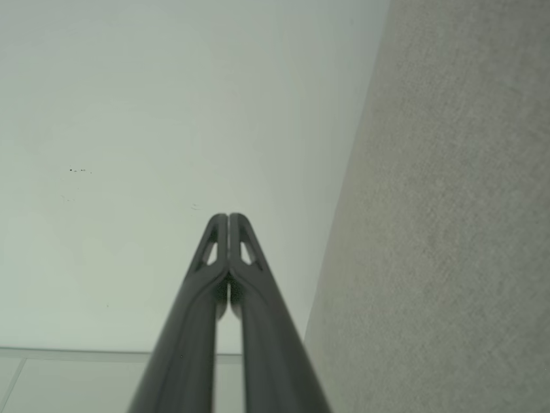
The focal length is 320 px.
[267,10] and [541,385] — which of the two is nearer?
[541,385]

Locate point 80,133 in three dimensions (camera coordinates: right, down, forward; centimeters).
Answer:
(-31.7, -12.1, 47.6)

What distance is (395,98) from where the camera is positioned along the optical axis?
0.277m

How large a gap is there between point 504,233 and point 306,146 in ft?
1.318

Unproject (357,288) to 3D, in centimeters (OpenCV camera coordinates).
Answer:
(8.5, 8.6, 34.9)

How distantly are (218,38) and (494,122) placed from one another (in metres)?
0.388

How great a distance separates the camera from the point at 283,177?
578 millimetres

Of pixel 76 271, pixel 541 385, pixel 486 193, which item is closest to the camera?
pixel 541 385

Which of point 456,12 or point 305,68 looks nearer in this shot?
point 456,12

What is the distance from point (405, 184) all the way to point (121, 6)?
0.437 meters

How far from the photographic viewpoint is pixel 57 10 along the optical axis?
0.398 meters

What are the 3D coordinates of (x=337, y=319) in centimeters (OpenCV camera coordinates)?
(7.7, 14.1, 41.2)

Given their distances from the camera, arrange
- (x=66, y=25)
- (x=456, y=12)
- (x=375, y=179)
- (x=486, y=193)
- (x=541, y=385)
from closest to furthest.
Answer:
(x=541, y=385) → (x=486, y=193) → (x=456, y=12) → (x=375, y=179) → (x=66, y=25)

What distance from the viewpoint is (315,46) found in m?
0.483

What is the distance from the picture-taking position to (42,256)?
1.910 ft

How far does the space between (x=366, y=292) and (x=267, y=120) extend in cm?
31.2

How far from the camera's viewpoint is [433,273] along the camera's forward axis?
228 mm

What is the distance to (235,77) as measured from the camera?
1.568 feet

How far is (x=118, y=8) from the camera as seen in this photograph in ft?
1.355

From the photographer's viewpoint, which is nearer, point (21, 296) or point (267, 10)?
point (267, 10)

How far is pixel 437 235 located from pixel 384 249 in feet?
0.234

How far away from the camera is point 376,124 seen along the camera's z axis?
1.033 feet

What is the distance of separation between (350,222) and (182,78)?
1.058 feet
